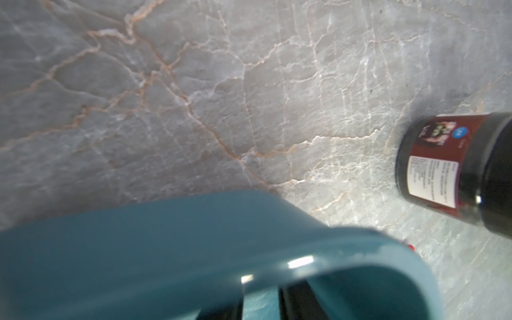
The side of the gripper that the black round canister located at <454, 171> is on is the right.
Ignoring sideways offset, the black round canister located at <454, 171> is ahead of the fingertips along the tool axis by 2.9 cm.
